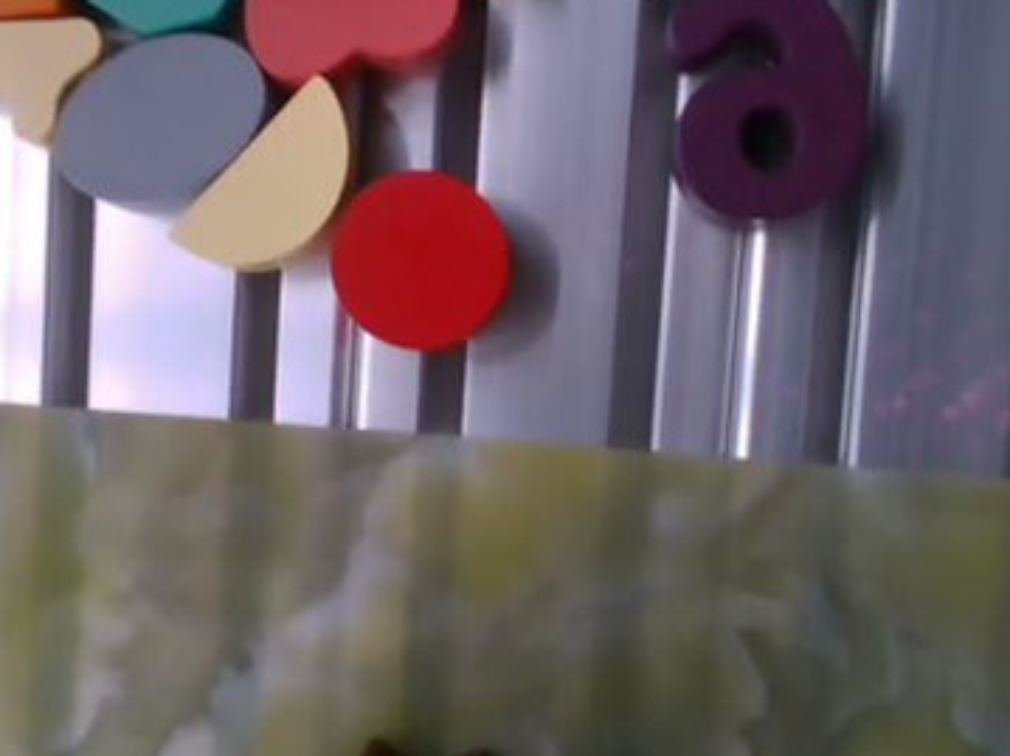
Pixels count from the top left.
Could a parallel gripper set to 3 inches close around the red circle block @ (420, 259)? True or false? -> true
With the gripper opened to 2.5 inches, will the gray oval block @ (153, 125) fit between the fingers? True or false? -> true
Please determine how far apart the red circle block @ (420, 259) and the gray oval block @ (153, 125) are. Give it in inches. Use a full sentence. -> In the real scene, the red circle block @ (420, 259) and the gray oval block @ (153, 125) are separated by 2.4 inches, point to point.
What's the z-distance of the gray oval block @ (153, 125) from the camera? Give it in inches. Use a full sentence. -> Looking through the camera, the gray oval block @ (153, 125) is about 10.0 inches away.
